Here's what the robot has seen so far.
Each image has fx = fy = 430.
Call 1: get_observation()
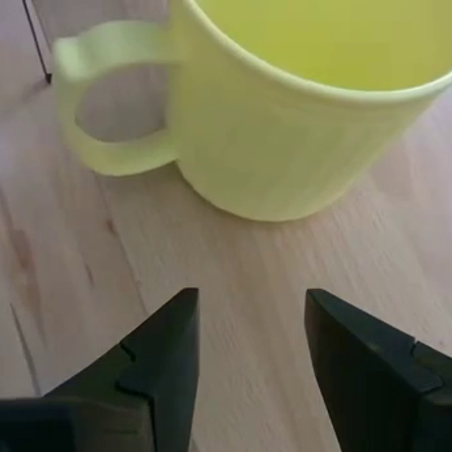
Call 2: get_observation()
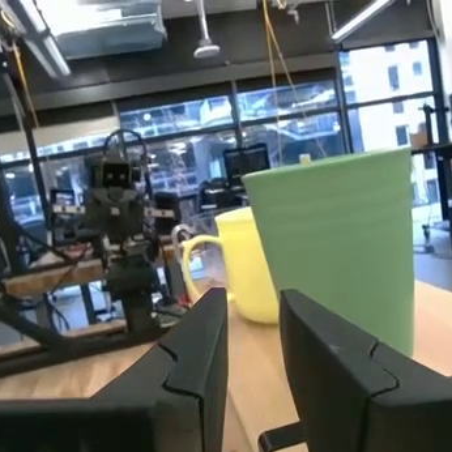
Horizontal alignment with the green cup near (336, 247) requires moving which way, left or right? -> right
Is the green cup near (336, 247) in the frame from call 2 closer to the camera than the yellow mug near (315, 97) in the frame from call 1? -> no
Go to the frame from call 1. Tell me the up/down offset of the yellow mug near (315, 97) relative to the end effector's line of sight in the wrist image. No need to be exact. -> up: 0.05 meters
